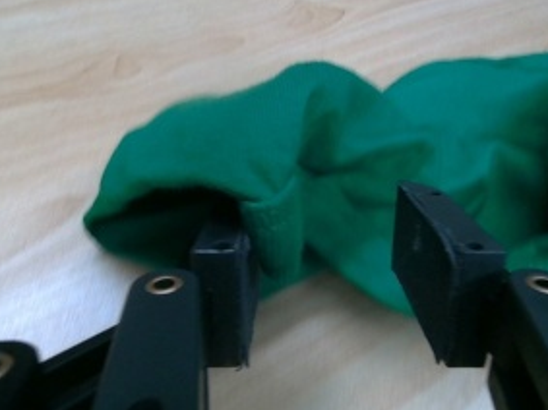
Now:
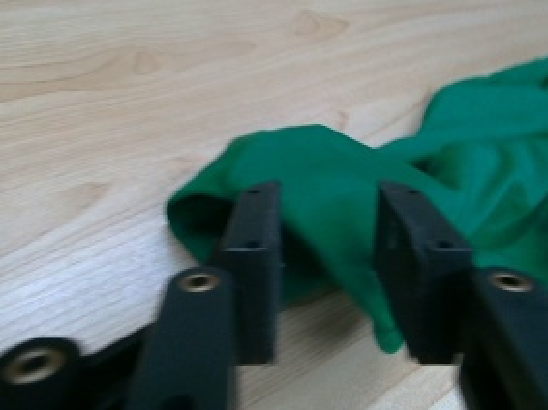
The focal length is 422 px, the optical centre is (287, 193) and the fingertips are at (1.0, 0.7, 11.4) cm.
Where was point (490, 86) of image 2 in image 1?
[495, 69]
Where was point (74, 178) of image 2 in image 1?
[49, 192]
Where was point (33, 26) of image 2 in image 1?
[11, 35]
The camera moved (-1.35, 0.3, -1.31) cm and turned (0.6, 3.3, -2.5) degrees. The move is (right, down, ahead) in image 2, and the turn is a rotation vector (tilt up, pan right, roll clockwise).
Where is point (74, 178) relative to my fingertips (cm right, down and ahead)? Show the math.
In image 1: (49, 192)
Lens distortion: small
With the camera's turn undone = (49, 192) rotated by (-0.6, -3.3, 2.5) degrees = (16, 185)
Parallax in x = 16 - 74 = -58 px
Pixels from centre = 16 - 287 = -271 px
Depth = (focal length * move right - pixels from centre * move ahead) / parallax = (422 * (-1.35) - (-271) * (-1.31)) / (-58) = (-569.7 - 355.01) / (-58) = -924.71 / (-58) = 15.9 cm
Right of the camera = (x - centre x) * depth / focal length = (74 - 287) * 15.9 / 422 = -8.0 cm
Down from the camera = (y - centre y) * depth / focal length = (178 - 193) * 15.9 / 422 = -0.6 cm
Offset = (right, down, depth) - fingertips = (-8.0, -0.6, 15.9) - (1.0, 0.7, 11.4) = (-9.0, -1.3, 4.5) cm
Between the fingers? no
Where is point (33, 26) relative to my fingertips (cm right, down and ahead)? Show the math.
In image 1: (11, 35)
Lens distortion: small
With the camera's turn undone = (11, 35) rotated by (-0.6, -3.3, 2.5) degrees = (-16, 21)
Parallax in x = -16 - 33 = -49 px
Pixels from centre = -16 - 287 = -303 px
Depth = (focal length * move right - pixels from centre * move ahead) / parallax = (422 * (-1.35) - (-303) * (-1.31)) / (-49) = (-569.7 - 396.93) / (-49) = -966.63 / (-49) = 19.7 cm
Right of the camera ≈ -12.0 cm
Down from the camera ≈ -7.9 cm
Offset = (right, down, depth) - fingertips = (-12.0, -7.9, 19.7) - (1.0, 0.7, 11.4) = (-13.0, -8.6, 8.3) cm
Between the fingers? no
